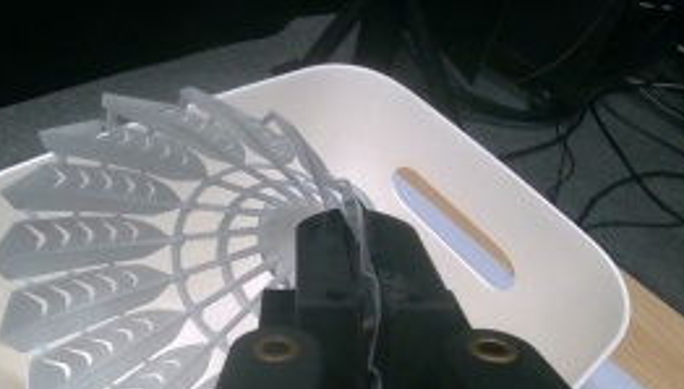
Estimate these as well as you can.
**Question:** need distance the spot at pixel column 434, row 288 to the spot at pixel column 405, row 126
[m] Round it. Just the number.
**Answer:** 0.21

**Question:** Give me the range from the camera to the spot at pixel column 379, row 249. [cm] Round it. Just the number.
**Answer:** 10

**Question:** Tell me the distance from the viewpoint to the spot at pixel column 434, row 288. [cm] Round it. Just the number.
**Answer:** 8

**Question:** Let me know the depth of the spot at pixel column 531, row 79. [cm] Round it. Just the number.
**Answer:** 148

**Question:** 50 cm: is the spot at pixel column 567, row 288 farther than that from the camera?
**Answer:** Nope

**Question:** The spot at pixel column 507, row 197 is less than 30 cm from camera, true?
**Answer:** Yep

